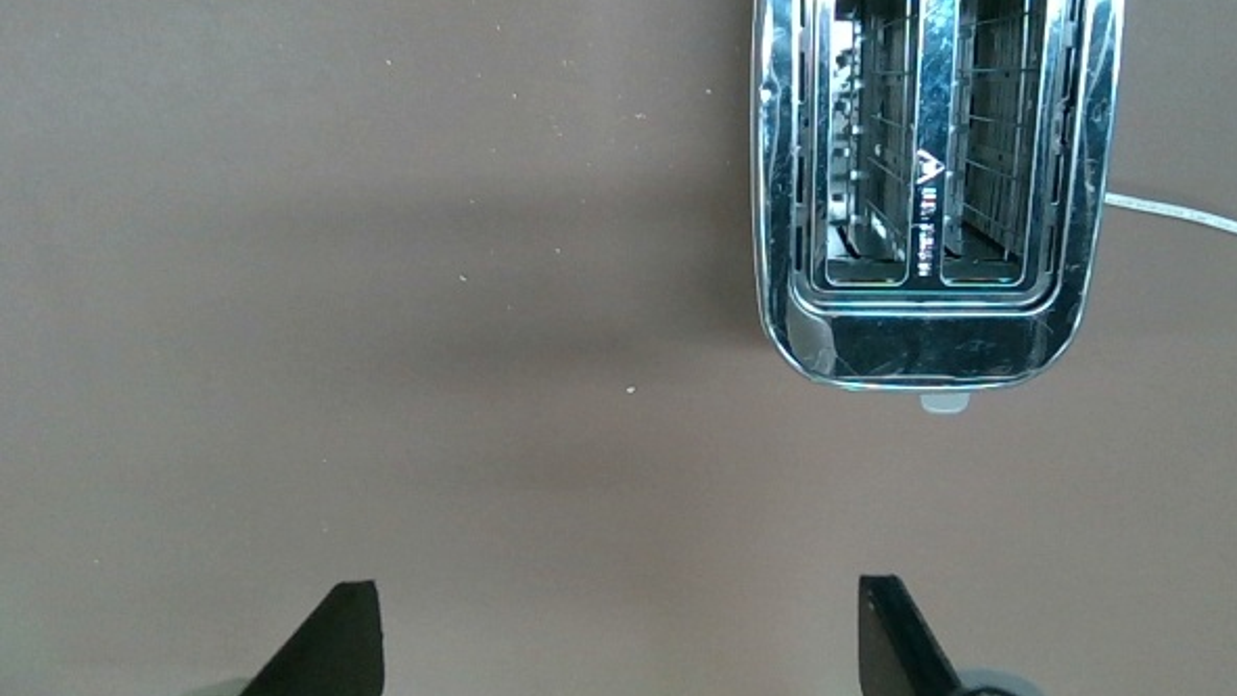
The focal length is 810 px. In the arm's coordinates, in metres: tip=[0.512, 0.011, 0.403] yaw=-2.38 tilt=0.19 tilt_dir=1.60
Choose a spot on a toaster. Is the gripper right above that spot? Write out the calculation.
Toaster: pixel (941, 105)
Going straight down, the gripper lands at: (724, 236)
Gap right in the image ≈ 0.103 m
Gap up in the image ≈ 0.090 m
Image right, in the arm's axes = (cos(yaw), sin(yaw)) = (cos(-2.38), sin(-2.38)) = (-0.724, -0.690)
Image up, in the arm's axes = (-sin(yaw), cos(yaw)) = (0.690, -0.724)
Move = gap right × image right + gap up × image up = 0.103 × (-0.724, -0.690) + 0.090 × (0.690, -0.724) = (-0.012, -0.136) m
Target = tip + move = (0.512, 0.011) + (-0.012, -0.136) = (0.500, -0.125) m
Distance to move = √((-0.012)² + (-0.136)²) = 0.137 m
Lined up (within 0.02 m)? 0.137 ≥ 0.02, so no
